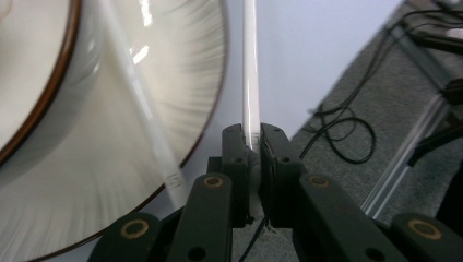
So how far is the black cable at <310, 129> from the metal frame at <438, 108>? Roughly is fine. About 613 millimetres
